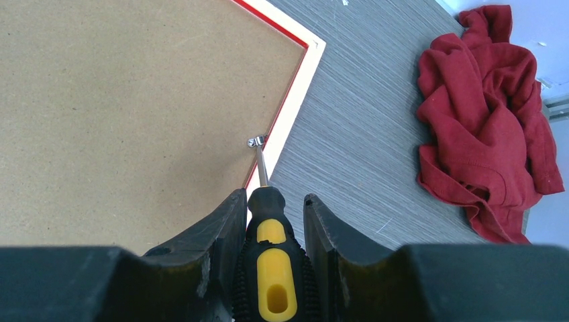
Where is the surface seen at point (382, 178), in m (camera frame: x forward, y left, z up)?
(0.324, -0.113, -0.016)

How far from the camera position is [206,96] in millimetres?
251

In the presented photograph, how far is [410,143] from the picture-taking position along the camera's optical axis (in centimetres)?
34.6

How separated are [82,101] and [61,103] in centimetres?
1.4

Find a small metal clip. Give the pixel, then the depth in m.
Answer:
(254, 141), 0.263 m

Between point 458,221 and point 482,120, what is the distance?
0.128m

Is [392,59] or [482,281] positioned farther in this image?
[392,59]

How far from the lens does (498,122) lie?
314mm

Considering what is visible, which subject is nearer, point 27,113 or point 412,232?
point 27,113

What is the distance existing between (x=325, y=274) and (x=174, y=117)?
199 millimetres

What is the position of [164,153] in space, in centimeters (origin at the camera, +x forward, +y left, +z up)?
(23.4, 9.4, 0.9)

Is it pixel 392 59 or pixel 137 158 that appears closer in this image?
pixel 137 158

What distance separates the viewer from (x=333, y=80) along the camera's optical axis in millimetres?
313

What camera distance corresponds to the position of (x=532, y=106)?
350 millimetres

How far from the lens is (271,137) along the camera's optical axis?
26.5cm

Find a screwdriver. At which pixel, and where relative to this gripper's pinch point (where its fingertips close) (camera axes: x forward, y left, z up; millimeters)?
(270, 268), offset (-49, 1, -18)

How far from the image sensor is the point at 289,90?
27.8 cm

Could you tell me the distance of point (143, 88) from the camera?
0.233 meters

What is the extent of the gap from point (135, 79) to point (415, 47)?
328 millimetres
